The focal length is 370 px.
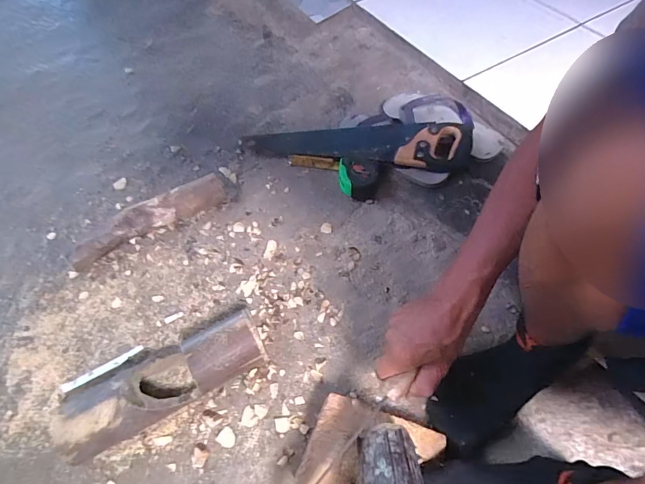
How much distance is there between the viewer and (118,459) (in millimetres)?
484

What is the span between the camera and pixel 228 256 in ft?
2.122

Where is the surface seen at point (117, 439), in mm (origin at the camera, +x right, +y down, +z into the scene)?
(-268, 259, 484)

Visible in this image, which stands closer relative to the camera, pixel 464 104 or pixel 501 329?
pixel 501 329

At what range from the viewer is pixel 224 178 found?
731 millimetres

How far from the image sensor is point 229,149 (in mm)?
770

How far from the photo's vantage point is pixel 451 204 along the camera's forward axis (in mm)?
683

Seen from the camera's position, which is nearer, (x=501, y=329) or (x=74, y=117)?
(x=501, y=329)

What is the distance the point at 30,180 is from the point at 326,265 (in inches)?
24.15

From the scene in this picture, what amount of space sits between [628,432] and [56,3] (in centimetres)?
156.9

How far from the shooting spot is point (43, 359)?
55.6 cm

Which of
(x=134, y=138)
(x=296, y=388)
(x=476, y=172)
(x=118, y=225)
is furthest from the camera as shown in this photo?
(x=134, y=138)

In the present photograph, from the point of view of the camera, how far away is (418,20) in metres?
1.074

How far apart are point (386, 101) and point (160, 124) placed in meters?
0.498

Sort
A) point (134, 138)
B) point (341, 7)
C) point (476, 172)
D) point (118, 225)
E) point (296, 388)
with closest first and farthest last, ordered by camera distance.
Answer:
point (296, 388) < point (118, 225) < point (476, 172) < point (134, 138) < point (341, 7)

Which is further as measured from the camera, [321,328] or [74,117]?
[74,117]

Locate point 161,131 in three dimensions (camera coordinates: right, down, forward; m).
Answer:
(-0.348, -0.238, 0.800)

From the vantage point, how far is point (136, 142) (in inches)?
30.84

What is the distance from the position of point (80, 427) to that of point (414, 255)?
534 millimetres

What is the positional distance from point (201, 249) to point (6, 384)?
1.089 ft

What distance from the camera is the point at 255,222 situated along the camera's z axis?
67.9cm

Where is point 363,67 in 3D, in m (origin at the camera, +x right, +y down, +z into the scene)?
(0.095, -0.405, 0.860)

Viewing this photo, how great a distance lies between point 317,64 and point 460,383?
763 millimetres
